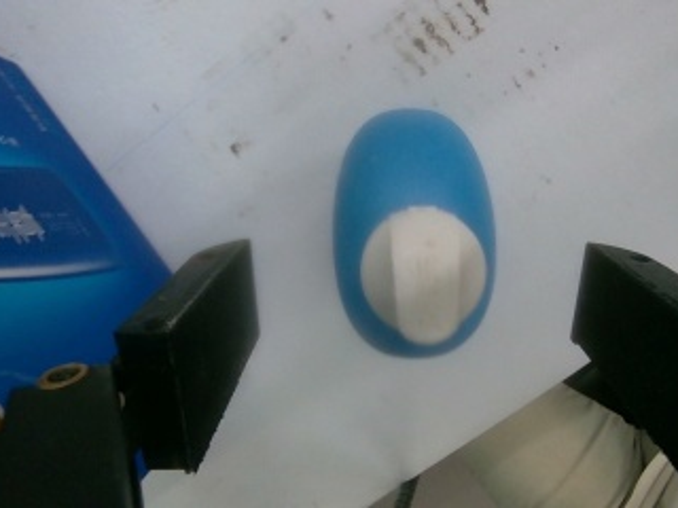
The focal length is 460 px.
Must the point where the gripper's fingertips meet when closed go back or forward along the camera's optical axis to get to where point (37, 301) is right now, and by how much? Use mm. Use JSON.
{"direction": "forward", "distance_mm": 88}

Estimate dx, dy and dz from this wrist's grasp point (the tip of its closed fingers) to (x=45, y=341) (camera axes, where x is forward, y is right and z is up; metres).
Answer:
(0.081, -0.136, -0.028)

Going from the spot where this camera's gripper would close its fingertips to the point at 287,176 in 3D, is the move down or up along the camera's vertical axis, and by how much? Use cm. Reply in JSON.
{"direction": "up", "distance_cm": 5.8}

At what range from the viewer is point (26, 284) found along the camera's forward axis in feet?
0.662

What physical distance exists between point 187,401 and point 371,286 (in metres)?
0.054

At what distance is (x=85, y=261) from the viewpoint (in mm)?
245

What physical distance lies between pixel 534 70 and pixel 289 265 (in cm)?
20.3

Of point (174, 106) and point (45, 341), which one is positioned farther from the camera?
point (174, 106)

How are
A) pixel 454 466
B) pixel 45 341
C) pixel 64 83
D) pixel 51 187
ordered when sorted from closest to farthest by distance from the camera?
1. pixel 45 341
2. pixel 51 187
3. pixel 64 83
4. pixel 454 466

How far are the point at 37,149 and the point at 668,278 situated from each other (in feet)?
0.990

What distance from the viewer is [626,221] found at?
0.952 feet

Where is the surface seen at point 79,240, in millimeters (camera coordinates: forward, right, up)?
(250, -136, 7)

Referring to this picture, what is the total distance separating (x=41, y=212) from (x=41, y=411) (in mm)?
207

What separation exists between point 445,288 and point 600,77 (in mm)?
252

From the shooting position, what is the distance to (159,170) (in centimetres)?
31.2

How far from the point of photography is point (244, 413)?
0.330 metres

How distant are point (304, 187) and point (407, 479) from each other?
0.220m

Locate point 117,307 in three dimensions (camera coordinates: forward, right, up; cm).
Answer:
(24.6, -11.4, -2.8)

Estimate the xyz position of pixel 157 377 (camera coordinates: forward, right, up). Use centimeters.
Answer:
(7.6, -2.9, -2.0)

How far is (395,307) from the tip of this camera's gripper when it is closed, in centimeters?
0.7

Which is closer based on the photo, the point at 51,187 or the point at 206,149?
the point at 51,187

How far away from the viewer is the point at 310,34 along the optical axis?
293mm

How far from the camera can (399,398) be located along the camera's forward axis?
0.319 meters

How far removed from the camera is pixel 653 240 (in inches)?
11.41

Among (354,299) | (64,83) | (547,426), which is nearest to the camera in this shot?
(354,299)

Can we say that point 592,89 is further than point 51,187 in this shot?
Yes

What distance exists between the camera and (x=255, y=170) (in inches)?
12.07
